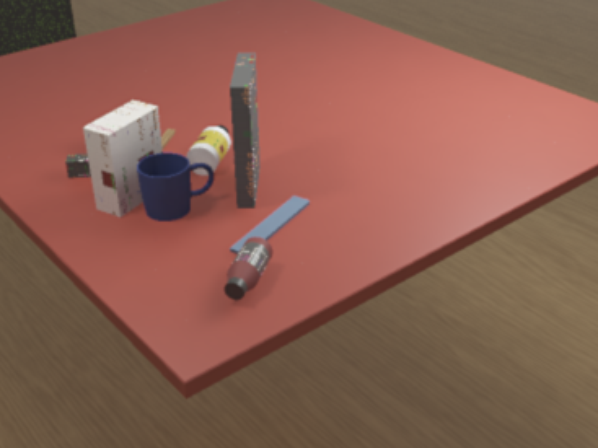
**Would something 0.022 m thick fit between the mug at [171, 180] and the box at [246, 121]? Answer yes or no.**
Yes.

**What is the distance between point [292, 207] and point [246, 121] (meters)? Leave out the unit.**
0.168

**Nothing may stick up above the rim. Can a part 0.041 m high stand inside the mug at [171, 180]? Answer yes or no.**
Yes.

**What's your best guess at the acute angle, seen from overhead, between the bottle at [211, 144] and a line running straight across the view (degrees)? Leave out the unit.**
77

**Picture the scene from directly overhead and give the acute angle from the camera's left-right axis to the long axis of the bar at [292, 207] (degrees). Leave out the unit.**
58

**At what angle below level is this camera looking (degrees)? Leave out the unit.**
33

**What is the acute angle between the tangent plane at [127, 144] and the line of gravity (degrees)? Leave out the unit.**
0

